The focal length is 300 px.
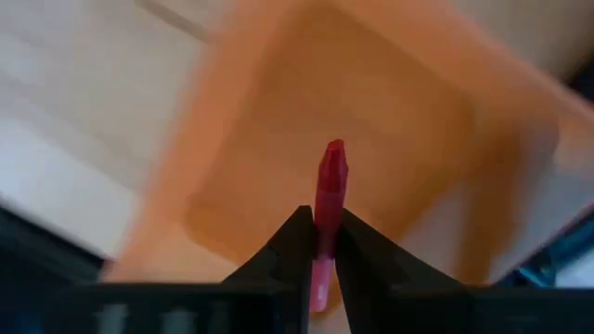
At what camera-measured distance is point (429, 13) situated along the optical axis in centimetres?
13.3

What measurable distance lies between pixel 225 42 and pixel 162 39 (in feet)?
0.105

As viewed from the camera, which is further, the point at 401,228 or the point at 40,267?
the point at 40,267

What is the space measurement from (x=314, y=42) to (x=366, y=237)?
3.95 inches

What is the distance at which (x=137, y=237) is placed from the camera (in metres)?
0.205

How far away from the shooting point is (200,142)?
169 millimetres

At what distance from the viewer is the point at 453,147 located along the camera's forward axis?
0.157 m

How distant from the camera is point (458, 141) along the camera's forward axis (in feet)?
0.509

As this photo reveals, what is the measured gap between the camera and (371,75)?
0.146 metres

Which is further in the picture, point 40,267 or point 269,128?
point 40,267

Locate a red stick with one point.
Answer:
[328, 189]

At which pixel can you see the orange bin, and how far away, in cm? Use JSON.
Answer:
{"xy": [371, 121], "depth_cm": 15.5}

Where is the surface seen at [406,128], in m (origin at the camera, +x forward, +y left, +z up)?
(0.155, -0.057, 0.019)

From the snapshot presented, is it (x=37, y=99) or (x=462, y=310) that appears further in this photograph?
(x=37, y=99)

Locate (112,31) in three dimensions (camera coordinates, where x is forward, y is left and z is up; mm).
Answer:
(148, 91, 67)

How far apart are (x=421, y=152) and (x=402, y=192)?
0.025 m

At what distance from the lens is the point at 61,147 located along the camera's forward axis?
0.180 m

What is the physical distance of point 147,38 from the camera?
148 mm

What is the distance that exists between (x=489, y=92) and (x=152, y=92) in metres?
0.170
